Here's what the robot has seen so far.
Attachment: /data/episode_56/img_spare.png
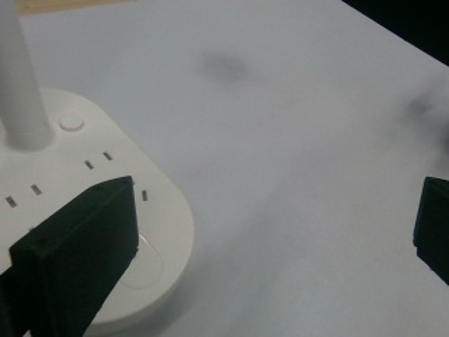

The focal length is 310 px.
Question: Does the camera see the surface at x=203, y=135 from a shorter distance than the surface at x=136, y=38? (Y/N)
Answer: Y.

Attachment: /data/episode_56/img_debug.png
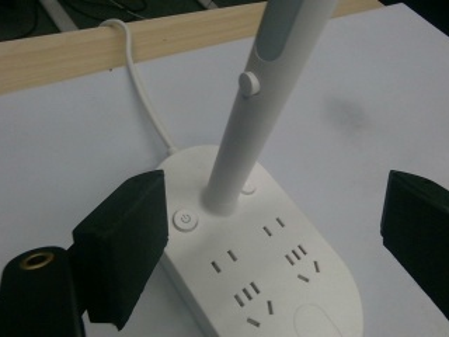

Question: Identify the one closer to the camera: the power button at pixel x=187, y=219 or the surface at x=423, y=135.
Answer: The power button at pixel x=187, y=219.

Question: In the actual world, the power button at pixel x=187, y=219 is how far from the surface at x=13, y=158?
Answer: Roughly 0.143m.

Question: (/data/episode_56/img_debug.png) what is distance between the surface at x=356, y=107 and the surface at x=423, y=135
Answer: Roughly 0.090m.

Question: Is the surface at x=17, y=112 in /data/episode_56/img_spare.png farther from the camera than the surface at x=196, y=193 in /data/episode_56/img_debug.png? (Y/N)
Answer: N.

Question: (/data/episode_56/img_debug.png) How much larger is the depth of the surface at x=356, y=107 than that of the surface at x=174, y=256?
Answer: Roughly 0.170m.

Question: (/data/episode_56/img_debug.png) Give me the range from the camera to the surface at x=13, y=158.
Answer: Roughly 0.236m.

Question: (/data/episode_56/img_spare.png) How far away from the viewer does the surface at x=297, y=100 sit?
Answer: Roughly 0.343m.

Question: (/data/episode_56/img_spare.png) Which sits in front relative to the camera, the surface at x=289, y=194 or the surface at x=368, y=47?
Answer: The surface at x=289, y=194.

